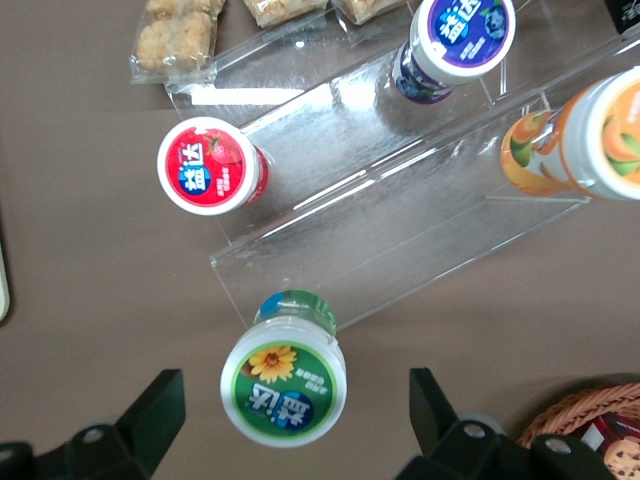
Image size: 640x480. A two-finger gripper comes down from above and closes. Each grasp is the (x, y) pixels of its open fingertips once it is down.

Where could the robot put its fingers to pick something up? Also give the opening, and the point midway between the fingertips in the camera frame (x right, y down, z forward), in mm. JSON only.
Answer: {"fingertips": [[202, 228], [236, 112]], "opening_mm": 76, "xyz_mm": [-66, -44, 243]}

